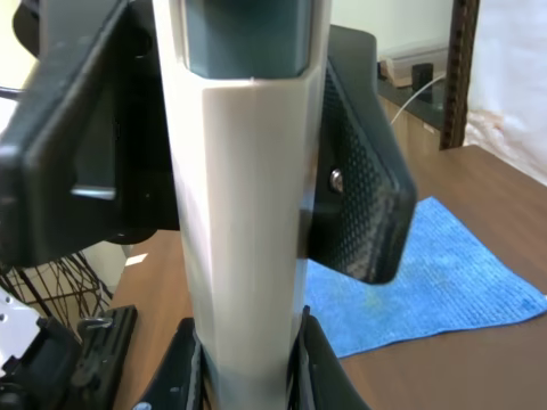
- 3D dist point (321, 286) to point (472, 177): 16.7 inches.
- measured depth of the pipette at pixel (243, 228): 2.3 inches.
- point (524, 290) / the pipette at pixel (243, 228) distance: 21.9 inches.
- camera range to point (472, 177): 30.8 inches.
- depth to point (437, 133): 41.8 inches.
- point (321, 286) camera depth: 22.7 inches.
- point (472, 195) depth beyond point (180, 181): 26.2 inches.
